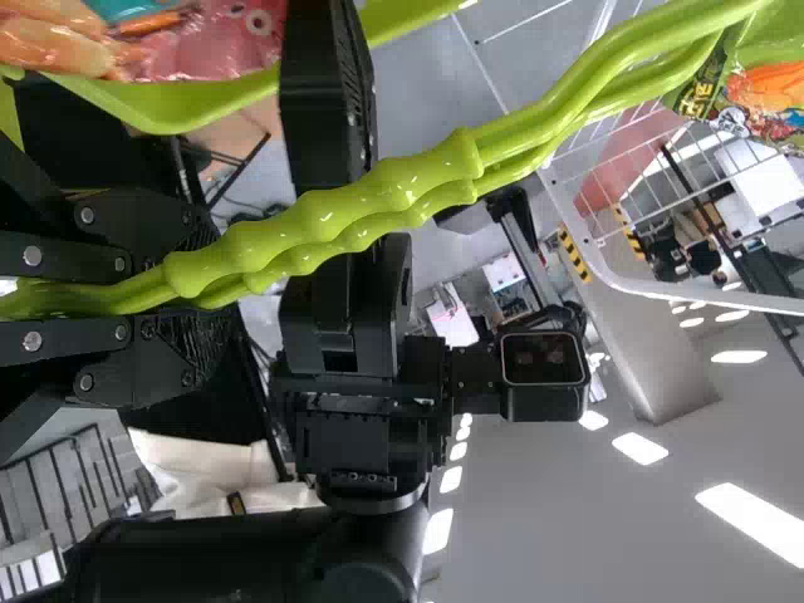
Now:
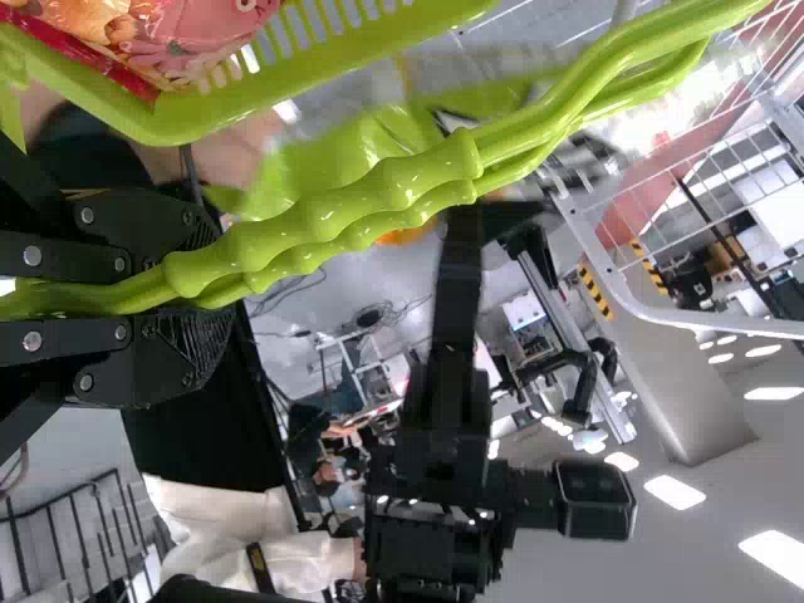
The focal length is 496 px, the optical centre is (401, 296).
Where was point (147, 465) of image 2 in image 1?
[132, 420]
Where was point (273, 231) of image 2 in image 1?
moved
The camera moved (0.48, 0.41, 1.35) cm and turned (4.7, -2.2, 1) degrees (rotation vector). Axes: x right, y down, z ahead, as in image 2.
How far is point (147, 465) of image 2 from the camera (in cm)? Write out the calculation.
Same point in image 1: (132, 420)
Lens distortion: small
Without the rotation = (132, 420) rotated by (-4.7, 2.2, -1) degrees = (153, 466)
Disparity in x = 153 − 147 = 6 px, too small to triangulate
Depth by eye ≈ 109.5 cm
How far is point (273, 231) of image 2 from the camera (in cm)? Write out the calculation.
Same point in image 1: it moved, so can't triangulate
Depth by eye ≈ 13.6 cm
